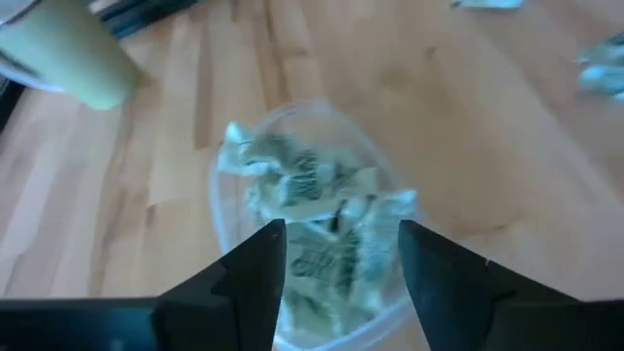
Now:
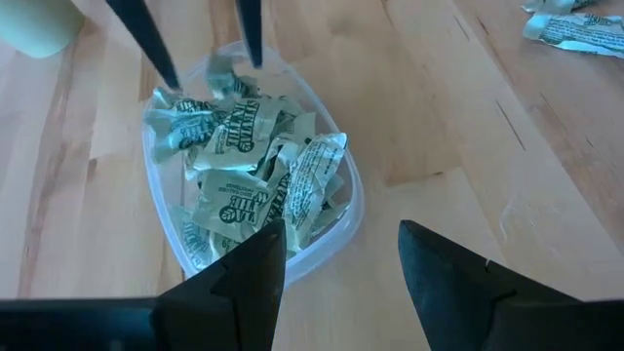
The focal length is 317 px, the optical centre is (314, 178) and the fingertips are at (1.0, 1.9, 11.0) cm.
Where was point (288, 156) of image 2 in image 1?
[353, 212]
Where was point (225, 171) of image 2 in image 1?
[295, 223]
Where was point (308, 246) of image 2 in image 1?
[385, 307]
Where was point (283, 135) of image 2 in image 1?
[344, 189]
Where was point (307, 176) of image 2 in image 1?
[379, 234]
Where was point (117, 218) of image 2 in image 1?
[176, 265]
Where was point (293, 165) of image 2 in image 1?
[363, 222]
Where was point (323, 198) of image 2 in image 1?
[394, 256]
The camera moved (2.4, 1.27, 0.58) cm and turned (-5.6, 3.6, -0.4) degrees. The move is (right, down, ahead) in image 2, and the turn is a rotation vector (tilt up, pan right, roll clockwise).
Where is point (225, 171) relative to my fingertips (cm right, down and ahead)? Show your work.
In image 1: (295, 223)
Lens distortion: small
Corrected for the turn = (295, 223) rotated by (5.6, -3.6, 0.4) degrees = (275, 192)
Disparity in x = 275 - 225 = 50 px
Pixels from centre = 275 - 314 = -39 px
Depth = (focal length * move right - pixels from centre * move ahead) / disparity = (317 * 2.4 - (-39) * 0.58) / 50 = (760.8 - (-22.62)) / 50 = 783.42 / 50 = 15.7 cm
Right of the camera = (x - centre x) * depth / focal length = (225 - 314) * 15.7 / 317 = -4.4 cm
Down from the camera = (y - centre y) * depth / focal length = (171 - 178) * 15.7 / 317 = -0.3 cm
From the fingertips = (right, down, depth) - fingertips = (-4.4, -0.3, 15.7) - (1.0, 1.9, 11.0) = (-5.4, -2.2, 4.7) cm
Is that point where the fingertips would close? no
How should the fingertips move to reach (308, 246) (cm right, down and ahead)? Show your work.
In image 1: (385, 307)
Lens distortion: small
Corrected for the turn = (385, 307) rotated by (5.6, -3.6, 0.4) degrees = (362, 271)
Disparity in x = 362 - 308 = 54 px
Pixels from centre = 362 - 314 = 48 px
Depth = (focal length * move right - pixels from centre * move ahead) / disparity = (317 * 2.4 - 48 * 0.58) / 54 = (760.8 - 27.84) / 54 = 732.96 / 54 = 13.6 cm
Right of the camera = (x - centre x) * depth / focal length = (308 - 314) * 13.6 / 317 = -0.3 cm
Down from the camera = (y - centre y) * depth / focal length = (246 - 178) * 13.6 / 317 = 2.9 cm
From the fingertips = (right, down, depth) - fingertips = (-0.3, 2.9, 13.6) - (1.0, 1.9, 11.0) = (-1.3, 1.0, 2.6) cm
Is that point where the fingertips would close? no
